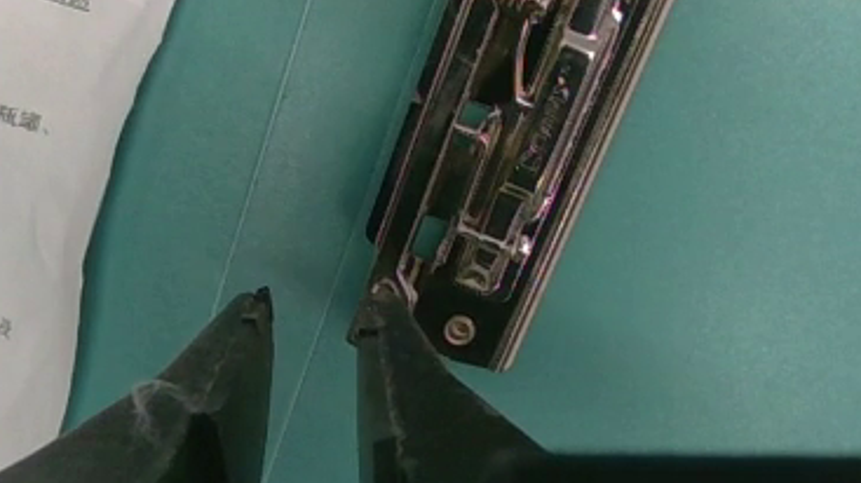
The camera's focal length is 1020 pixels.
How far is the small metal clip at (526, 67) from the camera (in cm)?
16.9
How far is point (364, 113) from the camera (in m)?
0.18
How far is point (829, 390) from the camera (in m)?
0.18
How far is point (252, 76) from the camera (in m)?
0.18
